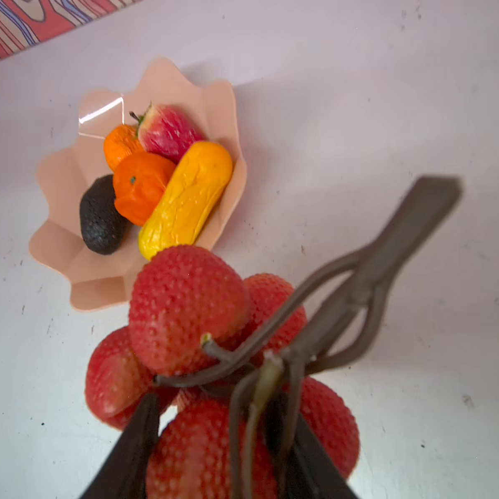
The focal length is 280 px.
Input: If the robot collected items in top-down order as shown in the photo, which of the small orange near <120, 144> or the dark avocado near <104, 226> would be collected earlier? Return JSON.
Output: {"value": "the small orange"}
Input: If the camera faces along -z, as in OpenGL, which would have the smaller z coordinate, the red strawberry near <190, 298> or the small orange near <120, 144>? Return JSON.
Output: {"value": "the small orange"}
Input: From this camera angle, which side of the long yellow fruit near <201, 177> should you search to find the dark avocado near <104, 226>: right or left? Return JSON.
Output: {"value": "left"}
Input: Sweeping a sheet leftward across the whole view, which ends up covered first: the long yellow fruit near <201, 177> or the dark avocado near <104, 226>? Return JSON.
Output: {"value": "the long yellow fruit"}
